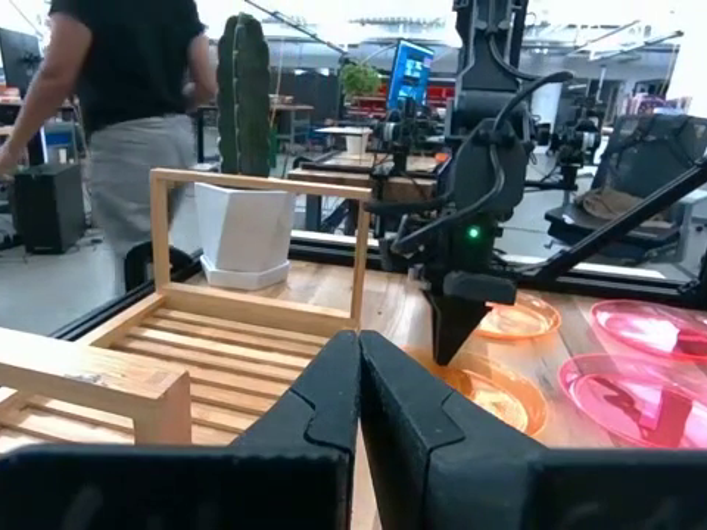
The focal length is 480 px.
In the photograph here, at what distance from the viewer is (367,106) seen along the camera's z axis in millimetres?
2901

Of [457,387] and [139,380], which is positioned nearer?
[139,380]

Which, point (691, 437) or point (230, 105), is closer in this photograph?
point (691, 437)

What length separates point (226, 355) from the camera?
0.476m

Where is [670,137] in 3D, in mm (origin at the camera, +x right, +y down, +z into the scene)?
(1741, -701, 2741)

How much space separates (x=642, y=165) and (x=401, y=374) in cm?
329.9

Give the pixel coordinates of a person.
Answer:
(131, 102)

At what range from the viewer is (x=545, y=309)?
25.62 inches

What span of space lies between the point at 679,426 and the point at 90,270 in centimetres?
337.3

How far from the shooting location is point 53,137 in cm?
435.4

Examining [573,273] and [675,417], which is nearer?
[675,417]

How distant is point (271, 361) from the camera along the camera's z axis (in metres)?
0.474

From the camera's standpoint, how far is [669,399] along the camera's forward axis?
47.4 cm

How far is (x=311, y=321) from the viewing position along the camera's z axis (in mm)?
537

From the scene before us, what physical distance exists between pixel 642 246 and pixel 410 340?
2478mm

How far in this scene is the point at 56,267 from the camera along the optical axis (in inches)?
122.23

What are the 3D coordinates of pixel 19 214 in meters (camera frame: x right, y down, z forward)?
(-2.414, -0.369, 3.256)

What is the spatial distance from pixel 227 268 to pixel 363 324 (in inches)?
8.32
